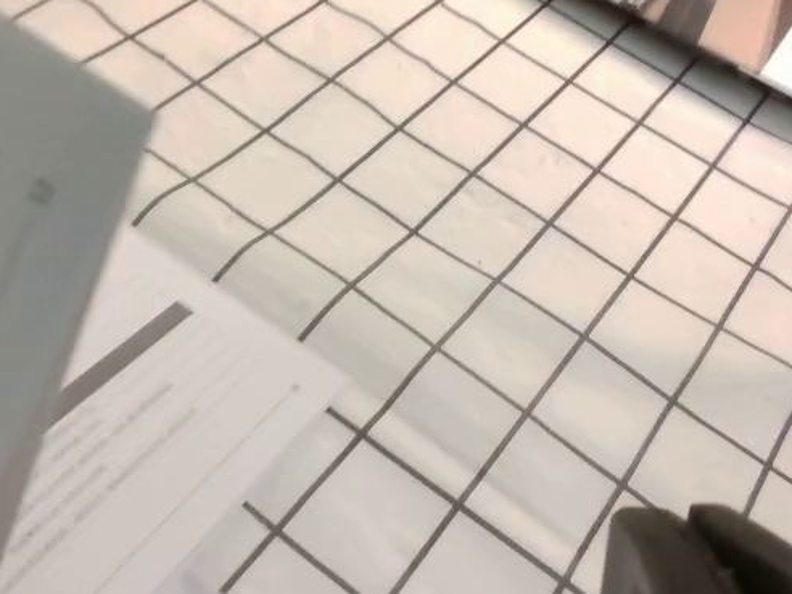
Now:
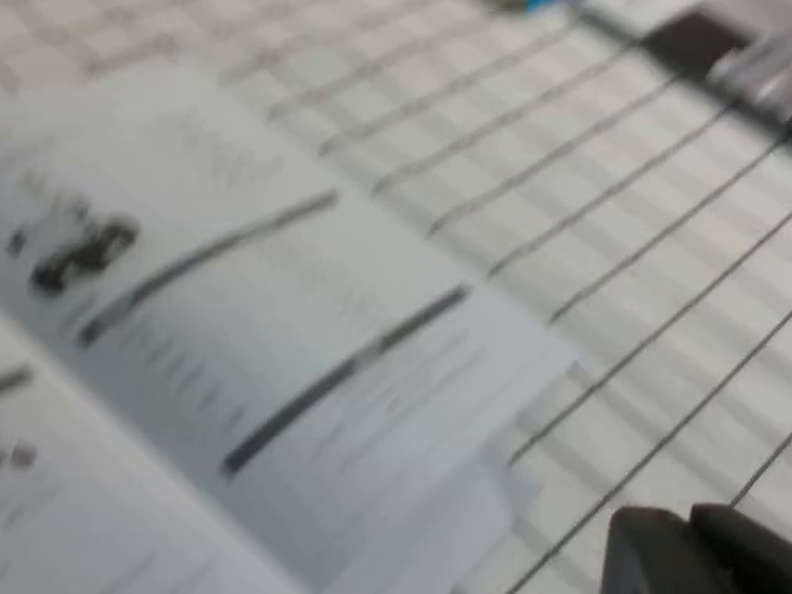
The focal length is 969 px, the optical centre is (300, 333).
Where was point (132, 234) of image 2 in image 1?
out of view
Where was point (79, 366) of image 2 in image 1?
out of view
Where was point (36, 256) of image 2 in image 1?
out of view
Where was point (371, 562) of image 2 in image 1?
out of view
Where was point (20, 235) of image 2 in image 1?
out of view
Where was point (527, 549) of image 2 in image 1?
out of view
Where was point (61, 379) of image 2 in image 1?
out of view
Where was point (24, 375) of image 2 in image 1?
out of view
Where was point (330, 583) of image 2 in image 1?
out of view
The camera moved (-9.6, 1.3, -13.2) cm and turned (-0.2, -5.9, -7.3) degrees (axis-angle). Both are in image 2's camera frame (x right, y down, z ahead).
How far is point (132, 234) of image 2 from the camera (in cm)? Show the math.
Match in image 1: out of view, so can't triangulate
Depth by eye ≈ 47.1 cm
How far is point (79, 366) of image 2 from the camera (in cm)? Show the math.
Match in image 1: out of view, so can't triangulate
Depth by eye ≈ 42.1 cm
